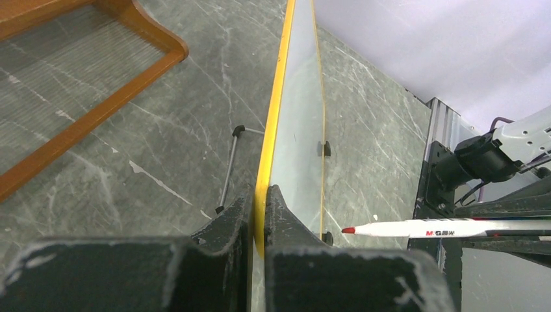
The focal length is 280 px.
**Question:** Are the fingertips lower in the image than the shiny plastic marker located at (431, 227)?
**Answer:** No.

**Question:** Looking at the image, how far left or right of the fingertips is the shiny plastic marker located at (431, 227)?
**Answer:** My estimate is 0.091 m to the right.

